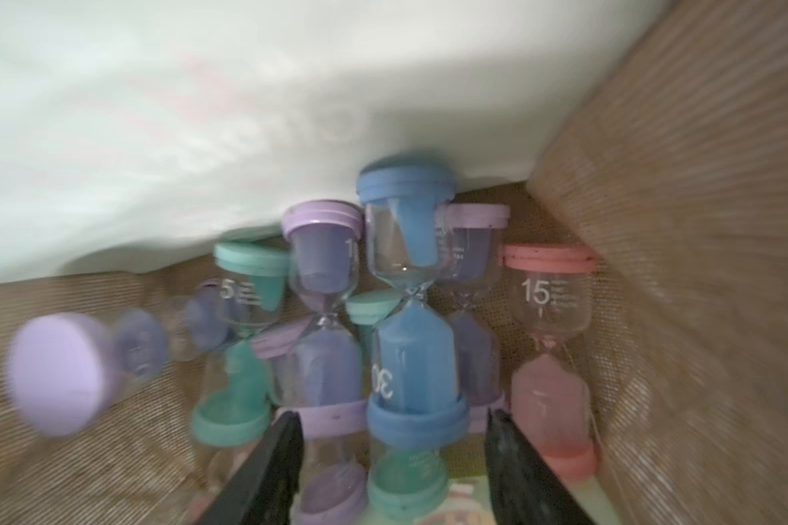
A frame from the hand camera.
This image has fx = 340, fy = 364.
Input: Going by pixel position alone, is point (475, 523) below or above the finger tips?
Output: In the photo, point (475, 523) is below the finger tips.
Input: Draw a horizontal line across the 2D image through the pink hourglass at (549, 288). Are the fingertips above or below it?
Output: In the 2D image, the fingertips are below the pink hourglass at (549, 288).
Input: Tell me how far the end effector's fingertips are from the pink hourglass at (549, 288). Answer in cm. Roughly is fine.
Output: About 9cm straight-line.
